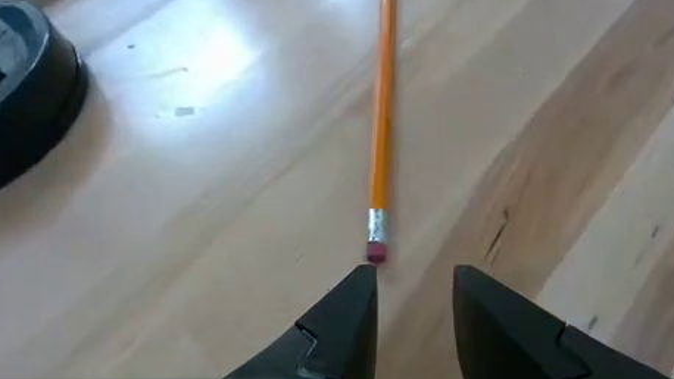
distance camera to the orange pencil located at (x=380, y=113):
21.1 cm
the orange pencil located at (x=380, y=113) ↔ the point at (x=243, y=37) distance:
10.0 cm
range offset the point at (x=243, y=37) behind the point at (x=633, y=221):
10.5 cm
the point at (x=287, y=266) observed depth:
17.5 cm
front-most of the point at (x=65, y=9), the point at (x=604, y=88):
The point at (x=604, y=88)
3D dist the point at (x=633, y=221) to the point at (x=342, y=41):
16.1 cm
